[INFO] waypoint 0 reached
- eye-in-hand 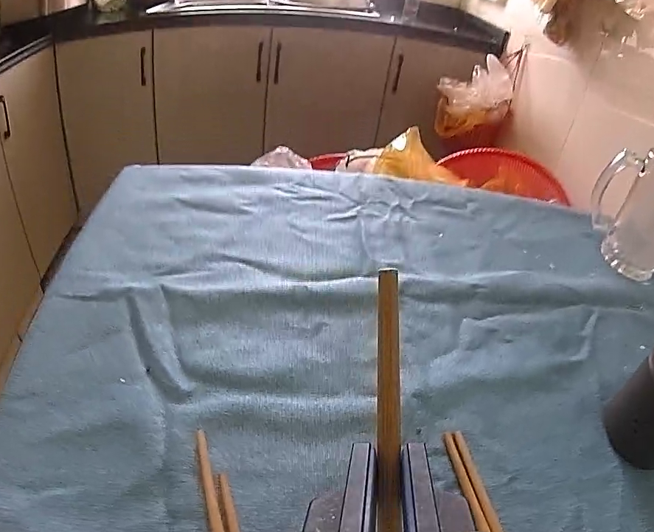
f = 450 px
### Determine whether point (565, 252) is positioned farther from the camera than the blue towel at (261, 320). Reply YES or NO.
YES

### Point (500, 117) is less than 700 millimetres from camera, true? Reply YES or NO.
NO

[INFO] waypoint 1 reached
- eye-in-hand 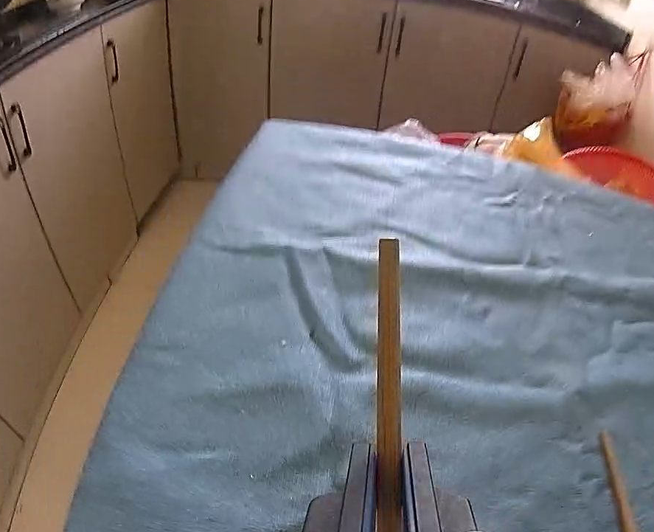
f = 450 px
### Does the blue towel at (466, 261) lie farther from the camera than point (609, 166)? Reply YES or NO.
NO

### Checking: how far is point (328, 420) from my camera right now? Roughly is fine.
Roughly 256 millimetres from the viewpoint.

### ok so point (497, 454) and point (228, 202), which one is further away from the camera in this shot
I think point (228, 202).

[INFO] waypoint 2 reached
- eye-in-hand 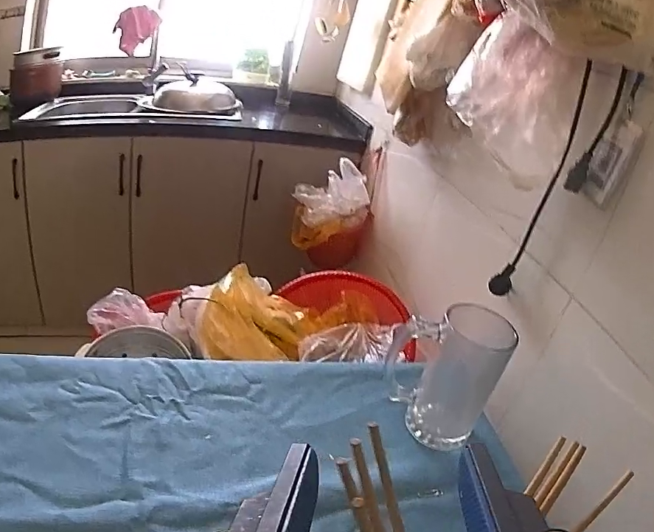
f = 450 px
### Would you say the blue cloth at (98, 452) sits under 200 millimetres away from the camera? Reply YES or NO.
NO

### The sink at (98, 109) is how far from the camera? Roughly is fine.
About 1315 millimetres from the camera.

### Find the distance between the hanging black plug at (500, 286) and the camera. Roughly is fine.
That's 663 millimetres.

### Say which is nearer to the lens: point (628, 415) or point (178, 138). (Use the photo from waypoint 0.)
Point (628, 415) is in front.

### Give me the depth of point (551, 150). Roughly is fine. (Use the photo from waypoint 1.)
Close to 772 millimetres.

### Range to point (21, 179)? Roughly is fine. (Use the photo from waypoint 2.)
1175 millimetres or so.

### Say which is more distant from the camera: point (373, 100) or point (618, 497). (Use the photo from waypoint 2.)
It would be point (373, 100).

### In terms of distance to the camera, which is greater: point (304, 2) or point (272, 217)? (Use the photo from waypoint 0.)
It's point (304, 2).

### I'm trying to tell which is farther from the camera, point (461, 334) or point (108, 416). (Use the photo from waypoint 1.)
The farther one is point (461, 334).

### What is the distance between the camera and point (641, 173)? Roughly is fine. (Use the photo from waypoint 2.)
I'd say 440 millimetres.

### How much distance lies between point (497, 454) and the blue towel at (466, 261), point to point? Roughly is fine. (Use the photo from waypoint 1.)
170 millimetres or so.

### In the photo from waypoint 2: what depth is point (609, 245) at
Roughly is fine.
The depth is 486 millimetres.

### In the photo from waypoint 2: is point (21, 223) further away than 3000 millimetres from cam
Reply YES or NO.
NO

